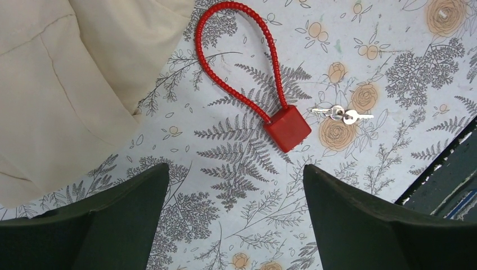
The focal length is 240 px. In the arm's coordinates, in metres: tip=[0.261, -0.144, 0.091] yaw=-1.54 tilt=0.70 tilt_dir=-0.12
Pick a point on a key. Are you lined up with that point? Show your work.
Key: pixel (351, 115)
Going straight down, the gripper lands at: (226, 141)
Offset right in the picture ≈ 0.122 m
Offset up in the picture ≈ 0.024 m
Picture right, in the arm's axes = (cos(yaw), sin(yaw)) = (cos(-1.54), sin(-1.54)) = (0.031, -1.000)
Picture up, in the arm's axes = (-sin(yaw), cos(yaw)) = (1.000, 0.031)
Move = offset right × picture right + offset up × picture up = 0.122 × (0.031, -1.000) + 0.024 × (1.000, 0.031) = (0.028, -0.121) m
Goal = tip + move = (0.261, -0.144) + (0.028, -0.121) = (0.289, -0.265) m
Distance to move = √(0.028² + (-0.121)²) = 0.124 m
Lined up (within 0.02 m)? 0.124 ≥ 0.02, so no
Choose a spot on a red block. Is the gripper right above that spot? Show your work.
Red block: pixel (288, 129)
Going straight down, the gripper lands at: (226, 141)
Offset right in the picture ≈ 0.053 m
Offset up in the picture ≈ 0.013 m
Picture right, in the arm's axes = (cos(yaw), sin(yaw)) = (cos(-1.54), sin(-1.54)) = (0.031, -1.000)
Picture up, in the arm's axes = (-sin(yaw), cos(yaw)) = (1.000, 0.031)
Move = offset right × picture right + offset up × picture up = 0.053 × (0.031, -1.000) + 0.013 × (1.000, 0.031) = (0.015, -0.053) m
Goal = tip + move = (0.261, -0.144) + (0.015, -0.053) = (0.276, -0.197) m
Distance to move = √(0.015² + (-0.053)²) = 0.055 m
Lined up (within 0.02 m)? 0.055 ≥ 0.02, so no
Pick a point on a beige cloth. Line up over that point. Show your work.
Beige cloth: pixel (76, 80)
Going straight down, the gripper lands at: (226, 141)
Offset right in the picture ≈ -0.099 m
Offset up in the picture ≈ 0.054 m
Picture right, in the arm's axes = (cos(yaw), sin(yaw)) = (cos(-1.54), sin(-1.54)) = (0.031, -1.000)
Picture up, in the arm's axes = (-sin(yaw), cos(yaw)) = (1.000, 0.031)
Move = offset right × picture right + offset up × picture up = -0.099 × (0.031, -1.000) + 0.054 × (1.000, 0.031) = (0.051, 0.101) m
Goal = tip + move = (0.261, -0.144) + (0.051, 0.101) = (0.312, -0.043) m
Distance to move = √(0.051² + 0.101²) = 0.113 m
Lined up before moving (within 0.02 m)? 0.113 ≥ 0.02, so no
